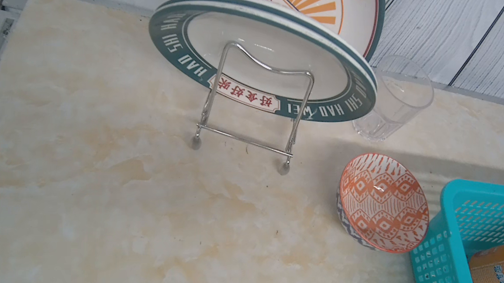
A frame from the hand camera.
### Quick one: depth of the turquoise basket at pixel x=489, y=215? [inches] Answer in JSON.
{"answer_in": 13.9}

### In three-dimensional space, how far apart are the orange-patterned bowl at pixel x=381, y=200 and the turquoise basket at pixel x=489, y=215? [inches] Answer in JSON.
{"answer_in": 4.9}

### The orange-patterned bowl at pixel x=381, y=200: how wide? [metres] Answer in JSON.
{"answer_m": 0.106}

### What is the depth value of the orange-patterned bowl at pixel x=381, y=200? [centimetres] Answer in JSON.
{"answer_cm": 38.2}

